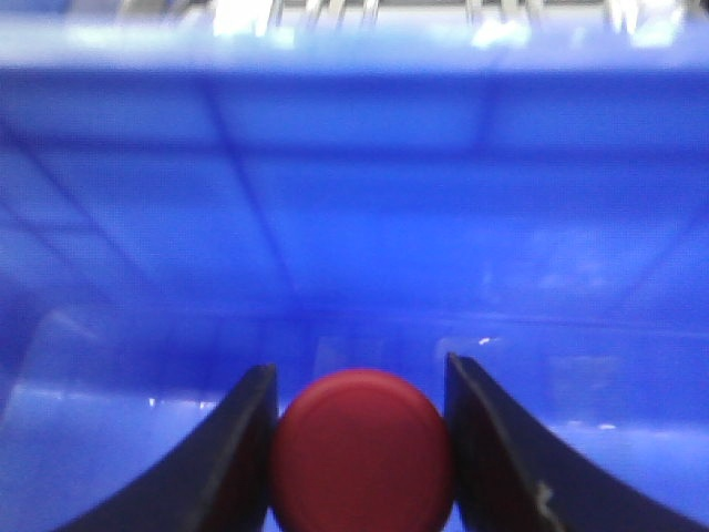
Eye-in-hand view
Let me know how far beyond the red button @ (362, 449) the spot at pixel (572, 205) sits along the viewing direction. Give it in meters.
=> 0.052 metres
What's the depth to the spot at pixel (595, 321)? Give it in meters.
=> 0.218 metres
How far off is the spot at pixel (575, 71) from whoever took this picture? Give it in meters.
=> 0.112 metres
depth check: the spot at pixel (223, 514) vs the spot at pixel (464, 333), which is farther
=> The spot at pixel (464, 333)
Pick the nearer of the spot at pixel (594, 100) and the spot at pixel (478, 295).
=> The spot at pixel (594, 100)
